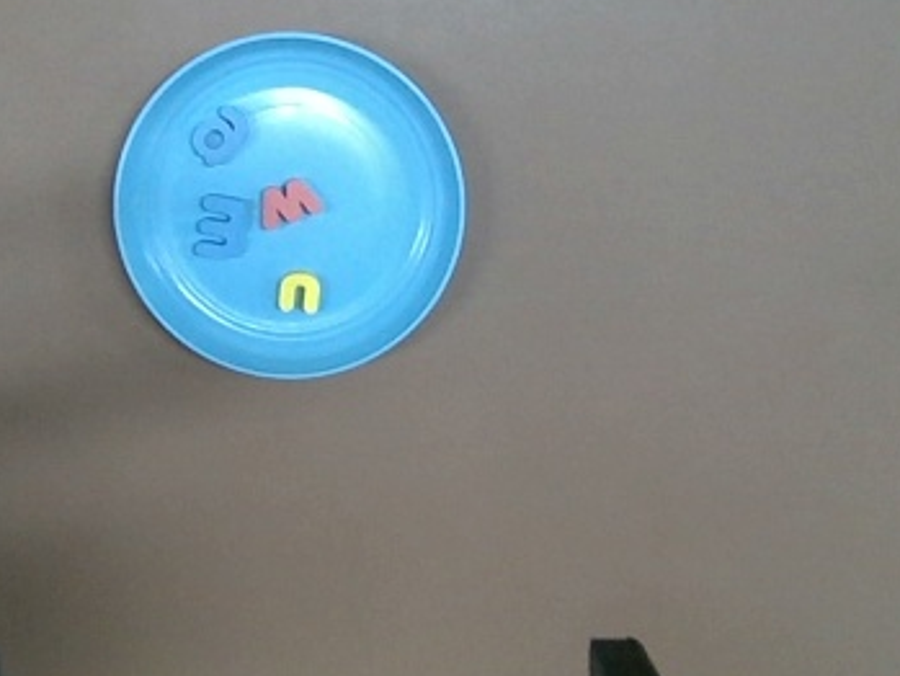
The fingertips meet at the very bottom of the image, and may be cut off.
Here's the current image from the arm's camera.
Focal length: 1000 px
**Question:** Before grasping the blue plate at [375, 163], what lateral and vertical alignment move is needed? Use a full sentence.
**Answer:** The horizontal and vertical correction to target the blue plate is 21 mm to the right and 86 mm up.

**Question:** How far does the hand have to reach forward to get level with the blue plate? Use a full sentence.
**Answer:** Projected onto the approach axis, the distance from the fingertips to the blue plate comes to 427 mm.

